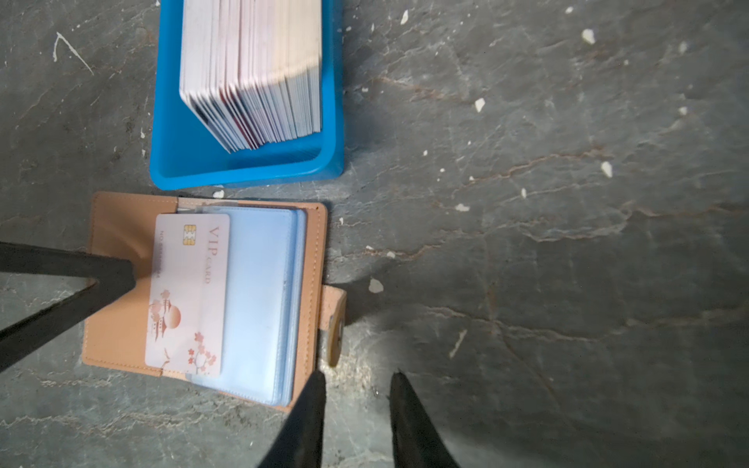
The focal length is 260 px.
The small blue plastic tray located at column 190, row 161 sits 5.5 inches from the camera.
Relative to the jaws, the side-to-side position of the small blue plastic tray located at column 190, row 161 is 3.6 inches to the left.
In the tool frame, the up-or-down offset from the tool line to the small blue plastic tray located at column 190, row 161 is 2.3 inches up.
